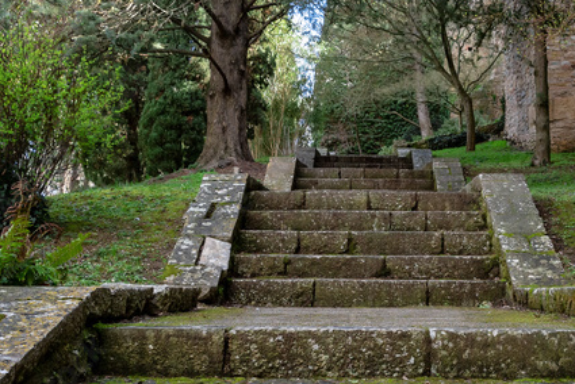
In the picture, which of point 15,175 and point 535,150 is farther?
point 535,150

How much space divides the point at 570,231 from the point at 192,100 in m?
11.2

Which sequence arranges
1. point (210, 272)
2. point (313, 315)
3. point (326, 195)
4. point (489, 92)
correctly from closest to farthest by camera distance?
point (313, 315), point (210, 272), point (326, 195), point (489, 92)

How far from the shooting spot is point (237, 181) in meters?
6.86

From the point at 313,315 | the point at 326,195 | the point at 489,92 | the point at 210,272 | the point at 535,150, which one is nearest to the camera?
the point at 313,315

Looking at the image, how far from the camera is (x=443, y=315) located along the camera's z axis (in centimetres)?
414

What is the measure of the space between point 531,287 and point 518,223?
3.92ft

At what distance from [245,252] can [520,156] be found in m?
8.61

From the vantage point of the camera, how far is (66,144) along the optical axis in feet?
23.5

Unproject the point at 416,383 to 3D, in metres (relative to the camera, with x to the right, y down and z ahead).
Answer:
(0.57, 0.85, 3.22)

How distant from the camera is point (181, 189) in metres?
9.13

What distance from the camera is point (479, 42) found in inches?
435

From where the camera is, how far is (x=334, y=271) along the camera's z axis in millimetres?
5331

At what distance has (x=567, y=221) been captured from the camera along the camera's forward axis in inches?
251

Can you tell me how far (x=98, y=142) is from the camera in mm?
7249

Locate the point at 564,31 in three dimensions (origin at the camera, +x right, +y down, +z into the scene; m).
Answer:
(2.91, -1.68, 7.46)

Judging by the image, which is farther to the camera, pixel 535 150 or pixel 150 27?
pixel 150 27

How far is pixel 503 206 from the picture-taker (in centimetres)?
603

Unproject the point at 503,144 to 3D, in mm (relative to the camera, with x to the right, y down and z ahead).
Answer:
(4912, -1087, 16237)

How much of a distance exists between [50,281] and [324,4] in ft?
23.3

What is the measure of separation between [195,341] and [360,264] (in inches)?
80.3

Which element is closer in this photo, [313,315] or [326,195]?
[313,315]

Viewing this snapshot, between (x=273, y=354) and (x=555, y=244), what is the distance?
10.9ft
